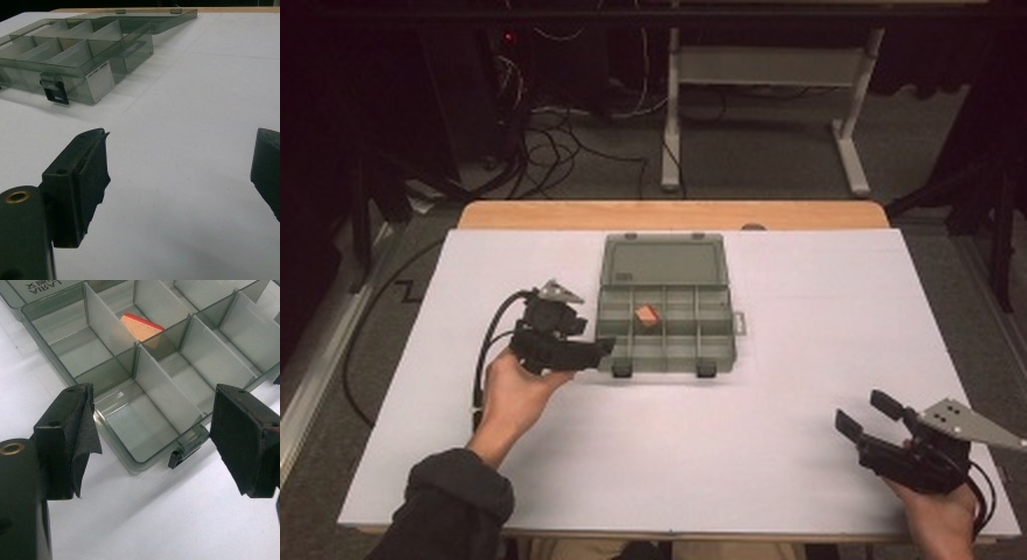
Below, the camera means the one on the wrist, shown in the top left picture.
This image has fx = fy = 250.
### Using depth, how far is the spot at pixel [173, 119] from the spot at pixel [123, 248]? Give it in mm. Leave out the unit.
114

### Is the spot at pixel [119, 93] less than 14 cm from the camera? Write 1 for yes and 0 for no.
0

